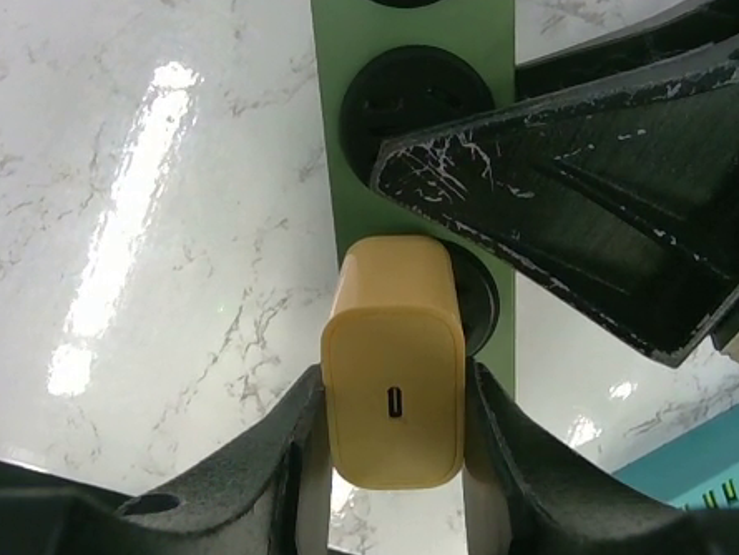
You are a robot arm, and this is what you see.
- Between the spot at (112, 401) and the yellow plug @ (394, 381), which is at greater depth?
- The spot at (112, 401)
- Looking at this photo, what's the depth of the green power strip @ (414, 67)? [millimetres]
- About 145 mm
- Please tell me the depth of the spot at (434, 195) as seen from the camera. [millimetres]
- About 149 mm
